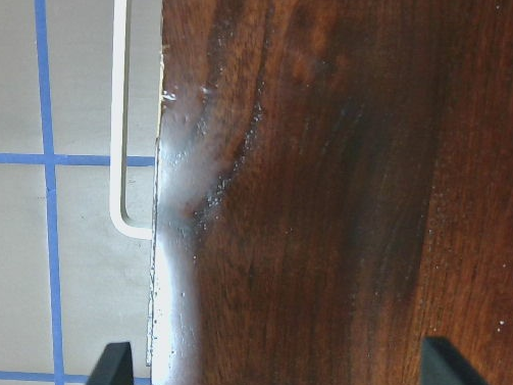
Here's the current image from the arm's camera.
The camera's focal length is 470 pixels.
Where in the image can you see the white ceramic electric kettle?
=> Not in this picture
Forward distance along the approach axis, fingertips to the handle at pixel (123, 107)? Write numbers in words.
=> Fifteen centimetres
